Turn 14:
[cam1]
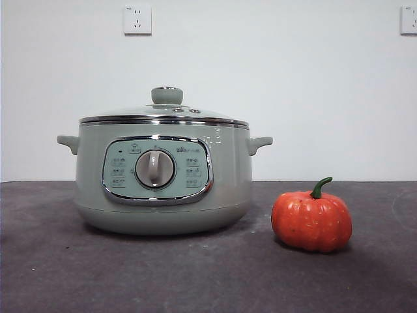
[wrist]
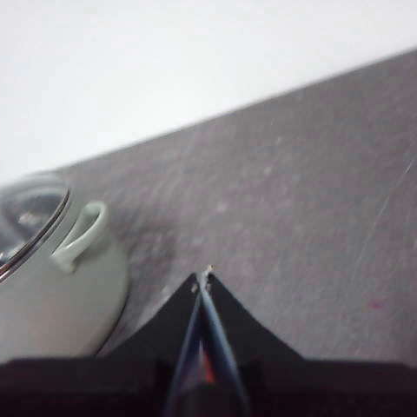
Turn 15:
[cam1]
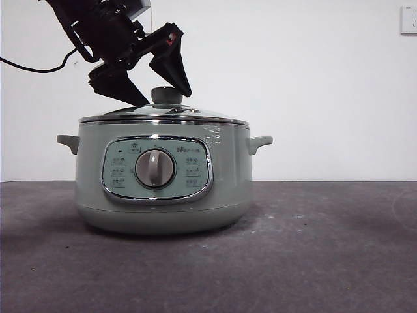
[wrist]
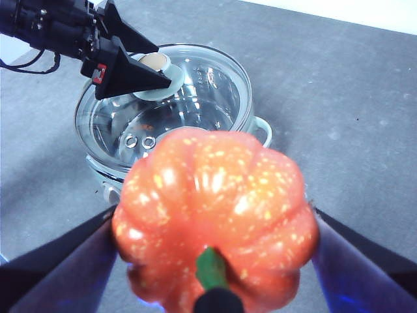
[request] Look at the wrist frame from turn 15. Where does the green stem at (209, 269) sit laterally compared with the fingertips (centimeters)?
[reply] 0.1 cm to the left.
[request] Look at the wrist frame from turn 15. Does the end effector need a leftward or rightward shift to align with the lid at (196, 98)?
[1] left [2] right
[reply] 1
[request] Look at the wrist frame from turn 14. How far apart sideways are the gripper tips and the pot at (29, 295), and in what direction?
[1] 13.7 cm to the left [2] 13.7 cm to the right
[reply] 1
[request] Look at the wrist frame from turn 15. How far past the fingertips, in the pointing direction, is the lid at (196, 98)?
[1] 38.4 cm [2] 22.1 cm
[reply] 1
